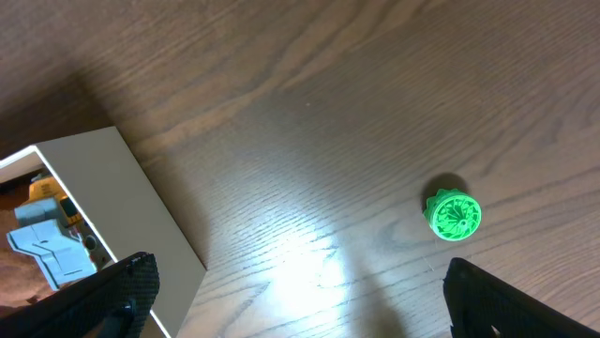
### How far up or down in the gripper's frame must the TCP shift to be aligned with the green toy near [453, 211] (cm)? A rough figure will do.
10 cm down

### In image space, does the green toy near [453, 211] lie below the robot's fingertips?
no

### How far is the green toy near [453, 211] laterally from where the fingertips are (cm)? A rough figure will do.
16 cm right

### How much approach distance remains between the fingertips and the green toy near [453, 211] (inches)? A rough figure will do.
8 in

